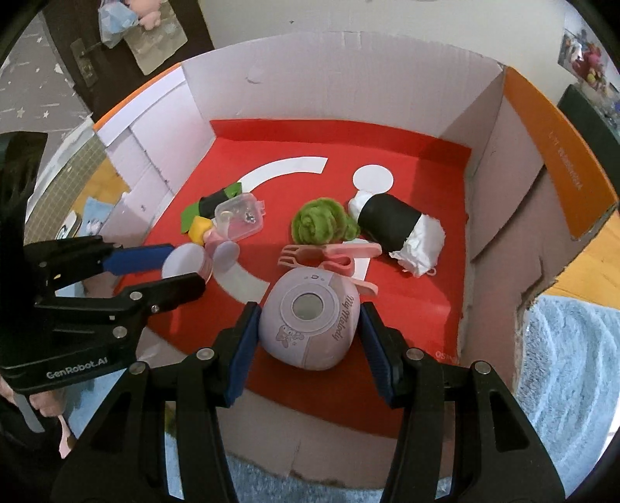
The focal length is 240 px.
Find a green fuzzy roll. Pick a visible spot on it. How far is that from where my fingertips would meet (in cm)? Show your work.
Where the fingertips would meet: at (309, 313), depth ≈ 12.9 cm
Green fuzzy roll: at (324, 221), depth ≈ 13.8 cm
Ahead = object depth − fingertip depth = 13.8 − 12.9 = 0.9 cm
Right of the fingertips ≈ 0.8 cm
Down from the fingertips ≈ -5.2 cm
Total distance = √(ahead² + right² + down²) = √(0.9² + 0.8² + (-5.2)²) = 5.3 cm
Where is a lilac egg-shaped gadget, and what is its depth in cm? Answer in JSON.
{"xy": [308, 325], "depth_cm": 9.8}
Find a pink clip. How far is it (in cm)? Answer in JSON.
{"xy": [329, 255], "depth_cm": 13.5}
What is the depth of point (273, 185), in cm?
19.0
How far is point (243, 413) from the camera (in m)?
0.099
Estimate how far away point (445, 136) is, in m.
0.147
